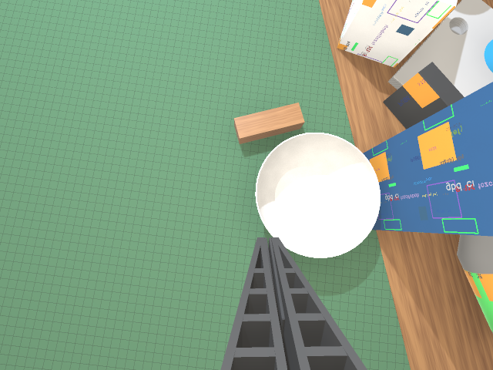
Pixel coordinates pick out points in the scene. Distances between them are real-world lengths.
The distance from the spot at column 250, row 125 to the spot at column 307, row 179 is 3 in.
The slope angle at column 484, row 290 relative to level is 82°.
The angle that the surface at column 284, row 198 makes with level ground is 0°.
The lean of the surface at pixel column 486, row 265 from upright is 32°.
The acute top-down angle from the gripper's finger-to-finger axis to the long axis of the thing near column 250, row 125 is 15°.
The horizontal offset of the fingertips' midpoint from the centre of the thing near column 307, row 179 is 3 in.
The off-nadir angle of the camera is 8°.
